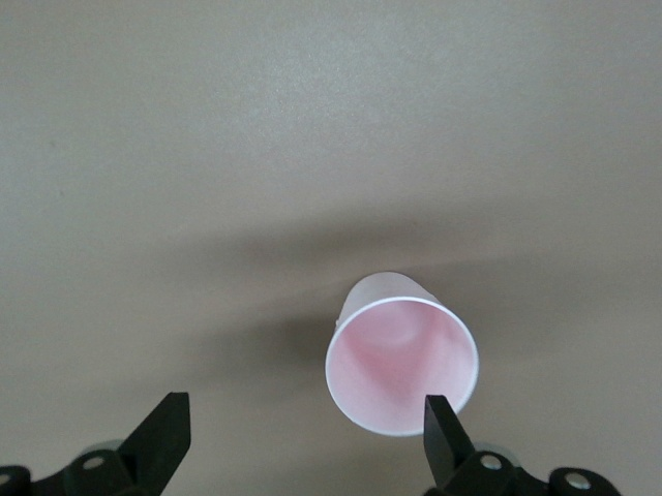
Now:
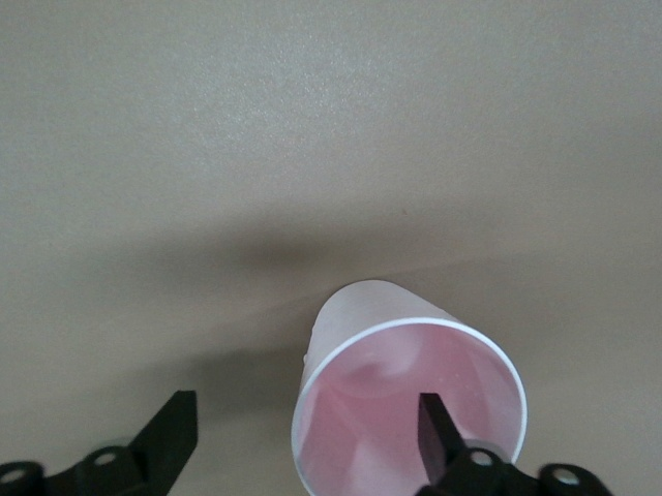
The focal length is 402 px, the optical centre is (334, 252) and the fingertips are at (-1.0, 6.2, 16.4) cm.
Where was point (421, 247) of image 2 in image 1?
[430, 247]
